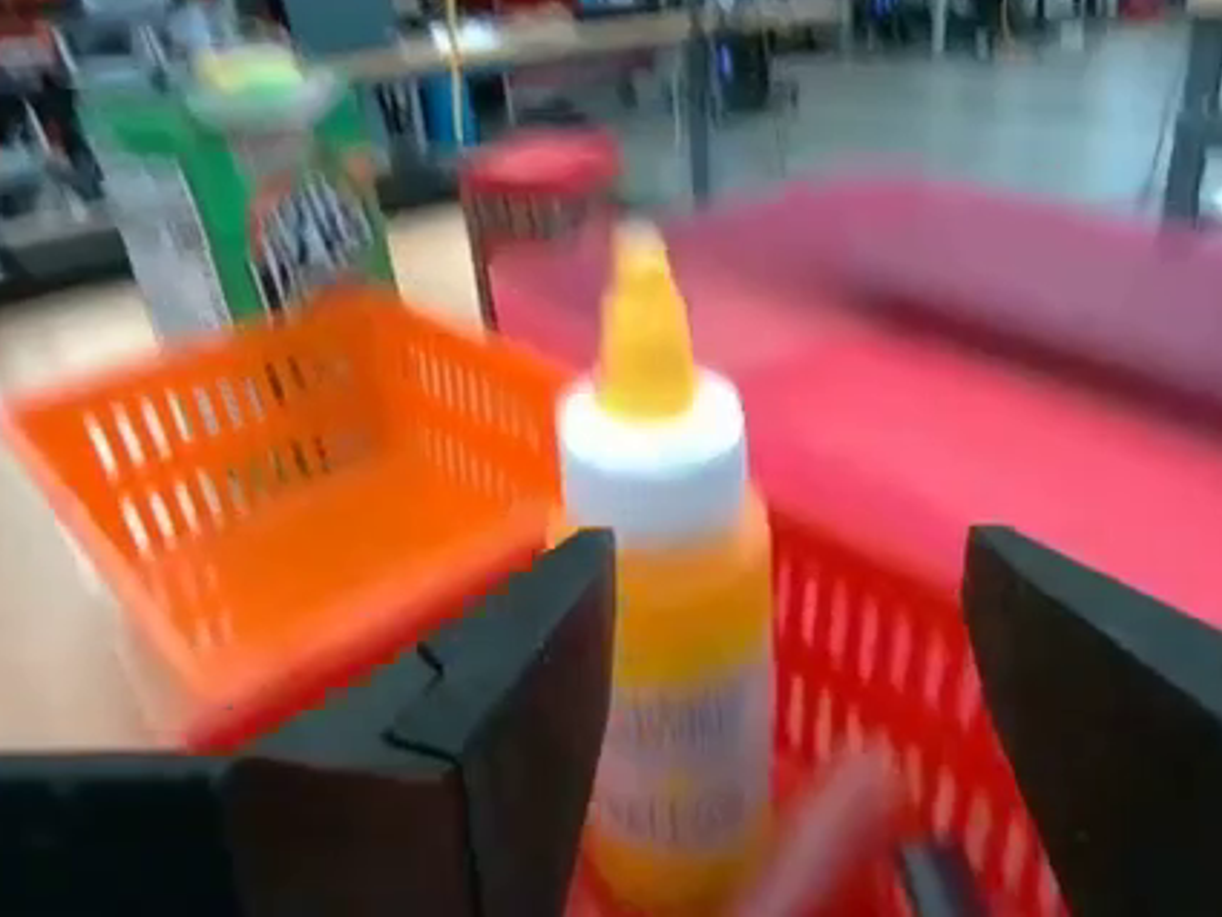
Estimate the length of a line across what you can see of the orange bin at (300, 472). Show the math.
Physical size ≈ 11.3 cm
Edges: (110, 583), (516, 349)
Apparent size = sqrt((516 - 110)^2 + (583 - 349)^2) = 469 px
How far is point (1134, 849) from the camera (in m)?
0.072
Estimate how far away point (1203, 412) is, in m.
0.305
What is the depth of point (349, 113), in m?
0.310
